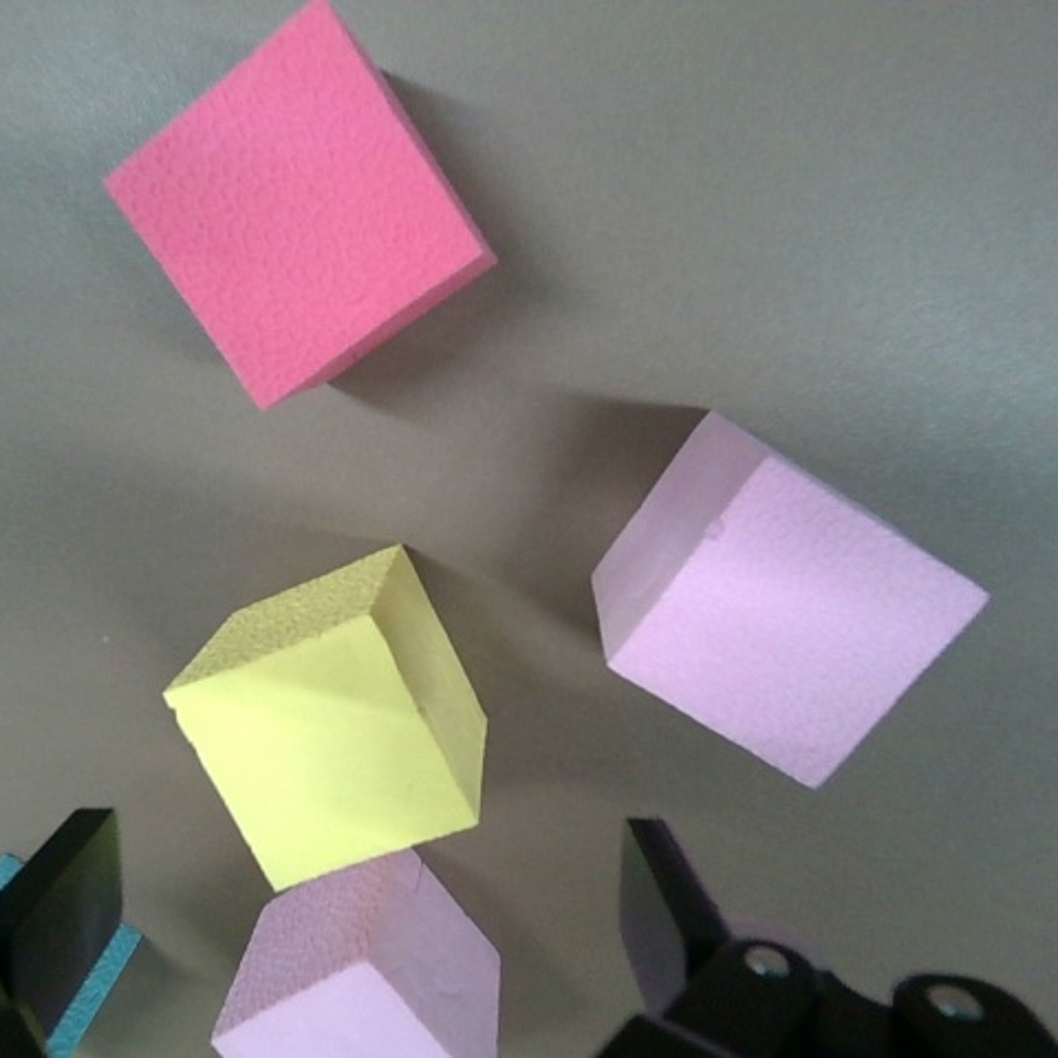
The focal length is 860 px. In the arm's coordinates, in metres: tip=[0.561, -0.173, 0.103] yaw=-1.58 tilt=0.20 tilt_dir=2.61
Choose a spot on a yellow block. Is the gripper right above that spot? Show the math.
Yellow block: pixel (327, 710)
Spot straight below the gripper: (403, 737)
Error right in the picture ≈ -0.019 m
Error up in the picture ≈ 0.007 m
Picture right, in the arm's axes = (cos(yaw), sin(yaw)) = (cos(-1.58), sin(-1.58)) = (-0.009, -1.000)
Picture up, in the arm's axes = (-sin(yaw), cos(yaw)) = (1.000, -0.009)
Move = error right × picture right + error up × picture up = -0.019 × (-0.009, -1.000) + 0.007 × (1.000, -0.009) = (0.007, 0.019) m
New position = tip + move = (0.561, -0.173) + (0.007, 0.019) = (0.568, -0.154) m
Distance to move = √(0.007² + 0.019²) = 0.02025 m
Lined up (within 0.02 m)? 0.02025 ≥ 0.02, so no
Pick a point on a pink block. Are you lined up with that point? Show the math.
Pink block: pixel (759, 600)
Spot straight below the gripper: (403, 737)
Error right in the picture ≈ 0.082 m
Error up in the picture ≈ 0.038 m
Picture right, in the arm's axes = (cos(yaw), sin(yaw)) = (cos(-1.58), sin(-1.58)) = (-0.009, -1.000)
Picture up, in the arm's axes = (-sin(yaw), cos(yaw)) = (1.000, -0.009)
Move = error right × picture right + error up × picture up = 0.082 × (-0.009, -1.000) + 0.038 × (1.000, -0.009) = (0.037, -0.082) m
New position = tip + move = (0.561, -0.173) + (0.037, -0.082) = (0.598, -0.255) m
Distance to move = √(0.037² + (-0.082)²) = 0.090 m
Lined up (within 0.02 m)? 0.090 ≥ 0.02, so no
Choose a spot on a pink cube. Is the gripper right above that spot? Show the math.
Pink cube: pixel (366, 964)
Spot straight below the gripper: (403, 737)
Error right in the picture ≈ -0.013 m
Error up in the picture ≈ -0.072 m
Picture right, in the arm's axes = (cos(yaw), sin(yaw)) = (cos(-1.58), sin(-1.58)) = (-0.009, -1.000)
Picture up, in the arm's axes = (-sin(yaw), cos(yaw)) = (1.000, -0.009)
Move = error right × picture right + error up × picture up = -0.013 × (-0.009, -1.000) + (-0.072) × (1.000, -0.009) = (-0.072, 0.014) m
New position = tip + move = (0.561, -0.173) + (-0.072, 0.014) = (0.489, -0.159) m
Distance to move = √((-0.072)² + 0.014²) = 0.073 m
Lined up (within 0.02 m)? 0.073 ≥ 0.02, so no
